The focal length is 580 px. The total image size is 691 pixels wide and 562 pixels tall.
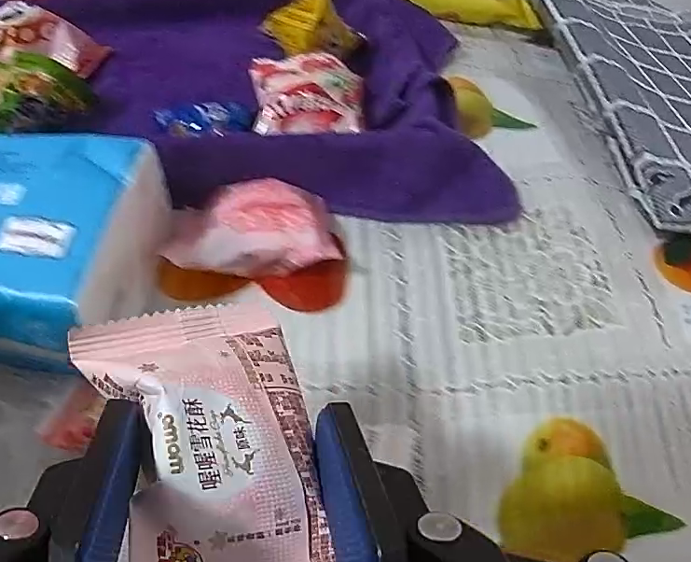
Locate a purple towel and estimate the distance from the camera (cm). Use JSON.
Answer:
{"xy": [207, 48], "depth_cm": 36.8}

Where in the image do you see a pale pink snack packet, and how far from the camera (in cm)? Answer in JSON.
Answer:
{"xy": [226, 458], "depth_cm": 10.5}

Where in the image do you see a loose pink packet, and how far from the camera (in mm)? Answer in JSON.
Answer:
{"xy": [263, 225], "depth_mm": 234}

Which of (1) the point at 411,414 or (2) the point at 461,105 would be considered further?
(2) the point at 461,105

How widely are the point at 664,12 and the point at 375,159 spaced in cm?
43.0

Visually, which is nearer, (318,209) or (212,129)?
(318,209)

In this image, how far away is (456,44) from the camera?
36.9cm

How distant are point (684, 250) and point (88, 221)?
29.1cm

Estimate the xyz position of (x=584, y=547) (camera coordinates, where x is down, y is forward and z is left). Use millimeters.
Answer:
(92, 175, -88)

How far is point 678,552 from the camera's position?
0.567 feet

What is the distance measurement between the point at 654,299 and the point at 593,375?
0.203 feet

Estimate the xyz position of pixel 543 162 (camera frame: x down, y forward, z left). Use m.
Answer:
(-0.065, 0.311, -0.115)

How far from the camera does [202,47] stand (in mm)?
370

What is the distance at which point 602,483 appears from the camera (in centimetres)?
19.3

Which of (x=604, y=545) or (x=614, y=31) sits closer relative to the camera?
(x=604, y=545)

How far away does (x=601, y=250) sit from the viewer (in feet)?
0.881

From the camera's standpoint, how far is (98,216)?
0.594 ft

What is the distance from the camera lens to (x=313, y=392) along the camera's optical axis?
8.29 inches

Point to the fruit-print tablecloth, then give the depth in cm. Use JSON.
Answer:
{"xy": [636, 384], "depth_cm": 22.1}

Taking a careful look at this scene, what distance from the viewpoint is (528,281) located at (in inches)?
9.97

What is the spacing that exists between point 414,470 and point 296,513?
0.096 m
